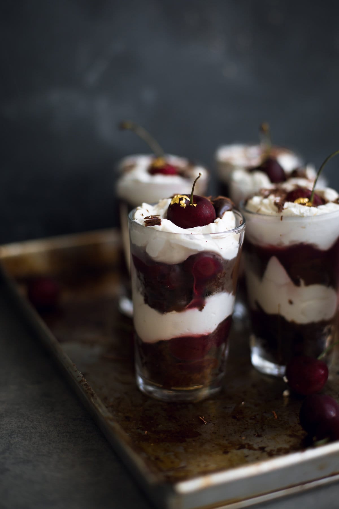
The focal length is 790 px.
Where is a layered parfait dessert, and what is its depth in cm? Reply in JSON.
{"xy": [184, 292], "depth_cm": 46.7}
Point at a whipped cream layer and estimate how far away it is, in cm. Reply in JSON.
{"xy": [182, 239], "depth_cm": 45.3}
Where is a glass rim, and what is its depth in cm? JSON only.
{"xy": [199, 233], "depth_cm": 46.3}
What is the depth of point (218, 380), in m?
0.51
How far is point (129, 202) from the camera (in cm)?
61.0
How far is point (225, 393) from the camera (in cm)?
51.3
